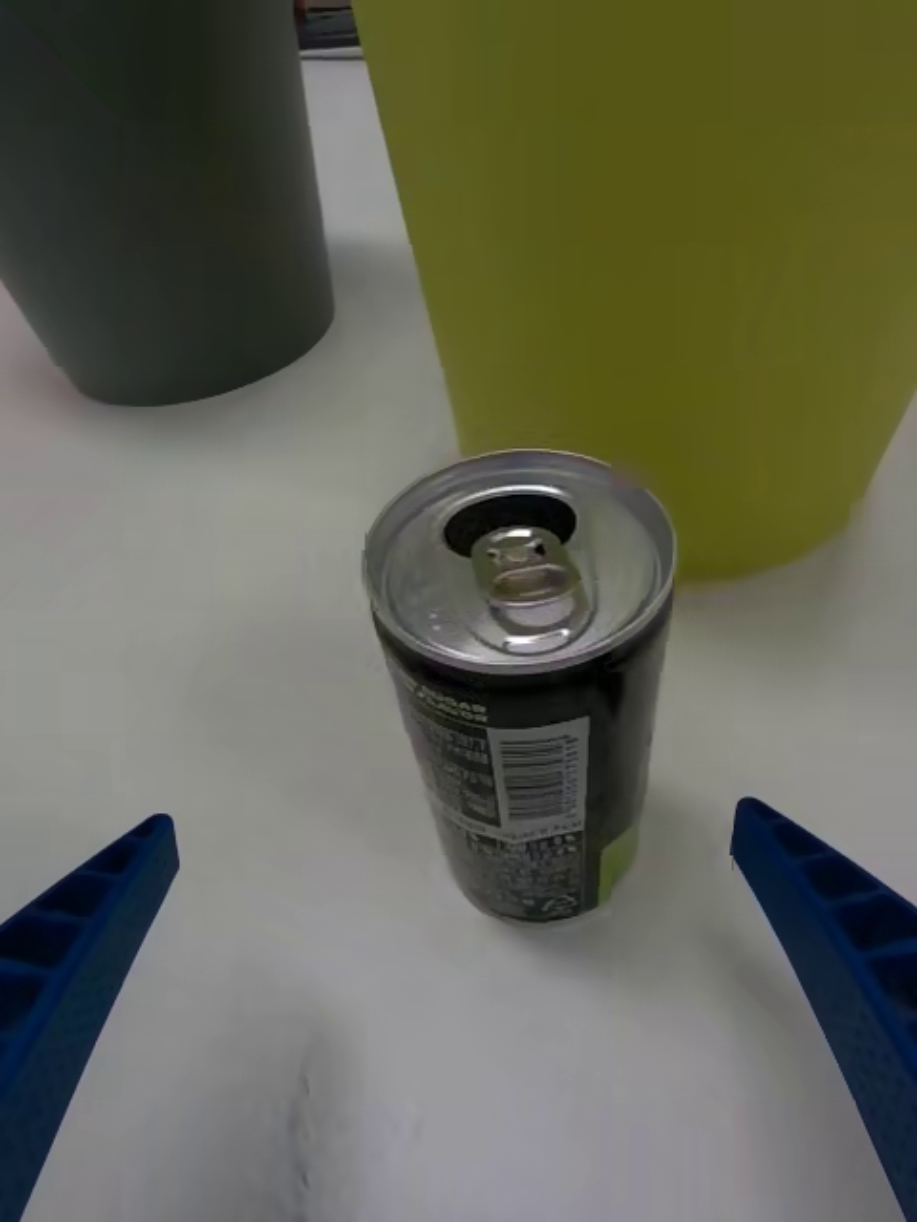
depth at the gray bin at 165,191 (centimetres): 30.5
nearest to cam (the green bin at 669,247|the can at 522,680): can
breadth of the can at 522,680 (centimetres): 4.5
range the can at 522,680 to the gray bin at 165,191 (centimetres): 29.7
